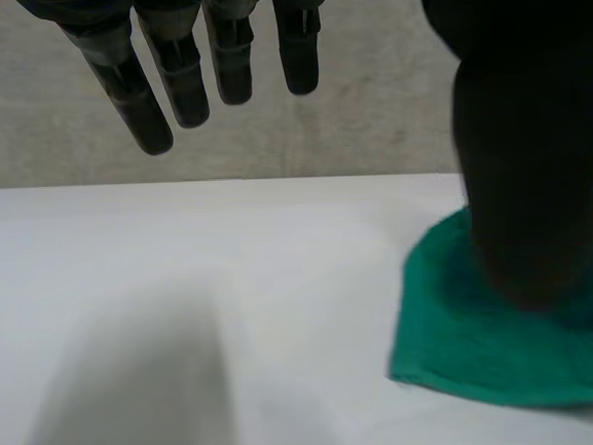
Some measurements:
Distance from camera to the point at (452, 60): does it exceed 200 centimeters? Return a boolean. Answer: false
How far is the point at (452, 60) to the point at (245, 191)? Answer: Around 45.4 centimeters, point to point.
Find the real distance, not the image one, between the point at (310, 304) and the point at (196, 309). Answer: About 8.1 centimeters.
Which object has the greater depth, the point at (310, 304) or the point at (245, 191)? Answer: That would be the point at (245, 191).
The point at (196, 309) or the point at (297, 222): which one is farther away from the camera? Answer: It's the point at (297, 222).
